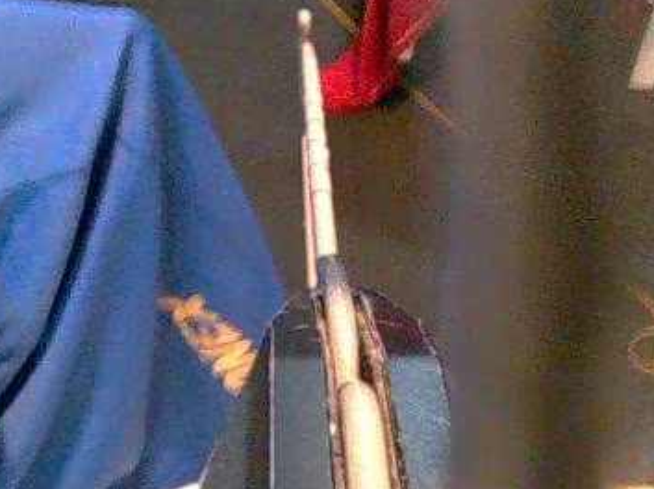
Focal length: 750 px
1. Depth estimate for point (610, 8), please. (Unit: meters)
Point (610, 8) lies at roughly 0.050 meters from the camera.
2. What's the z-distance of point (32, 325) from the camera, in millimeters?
The camera sees point (32, 325) at a depth of 260 millimeters.
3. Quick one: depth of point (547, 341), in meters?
Point (547, 341) has a depth from the camera of 0.052 meters.
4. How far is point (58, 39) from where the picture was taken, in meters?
Point (58, 39) has a depth from the camera of 0.244 meters.
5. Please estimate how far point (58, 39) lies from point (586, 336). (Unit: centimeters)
As the crow flies, point (58, 39) to point (586, 336) is 23.3 centimeters.
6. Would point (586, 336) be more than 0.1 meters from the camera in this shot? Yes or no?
No.
